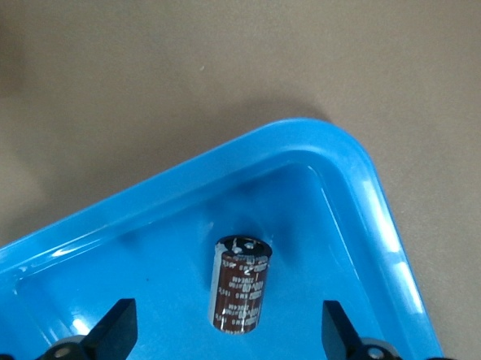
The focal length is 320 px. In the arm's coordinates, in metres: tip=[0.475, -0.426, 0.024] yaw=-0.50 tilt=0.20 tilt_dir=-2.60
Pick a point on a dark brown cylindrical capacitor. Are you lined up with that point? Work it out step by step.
Dark brown cylindrical capacitor: pixel (242, 258)
Spot straight below the gripper: (229, 316)
Error right in the image: about 0.008 m
Error up in the image: about 0.034 m
Image right, in the arm's axes = (cos(yaw), sin(yaw)) = (cos(-0.50), sin(-0.50)) = (0.878, -0.479)
Image up, in the arm's axes = (-sin(yaw), cos(yaw)) = (0.479, 0.878)
Move = error right * image right + error up * image up = 0.008 * (0.878, -0.479) + 0.034 * (0.479, 0.878) = (0.023, 0.026) m
Goal = tip + move = (0.475, -0.426) + (0.023, 0.026) = (0.498, -0.400) m
Distance to move = sqrt(0.023^2 + 0.026^2) = 0.035 m
Lined up (within 0.02 m)? 0.035 >= 0.02, so no
